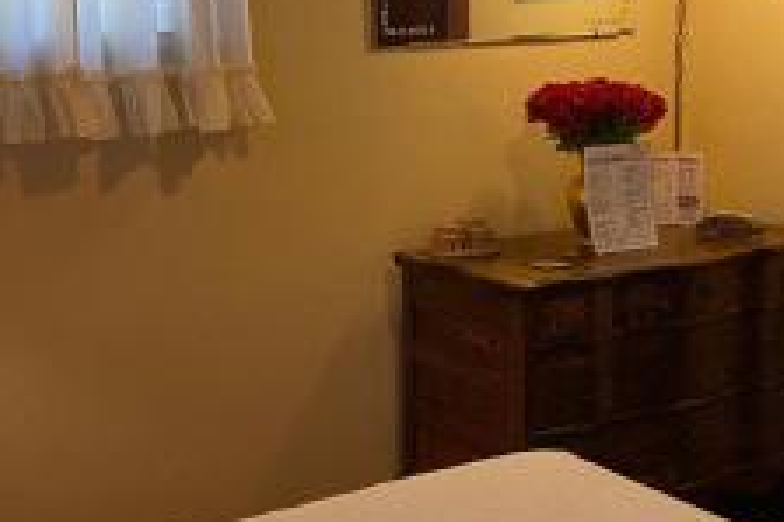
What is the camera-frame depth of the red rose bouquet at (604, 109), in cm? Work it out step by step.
Edge pixels: (526, 120), (668, 104)
True size across the line of sight: about 37.2 cm
Size in the image = sqrt((668 - 526)^2 + (120 - 104)^2) = 143 px
Focal length: about 1360 px
Distance from the camera = focal length * true size / size in the image = 1360 * 37.2 / 143 = 353.8 cm
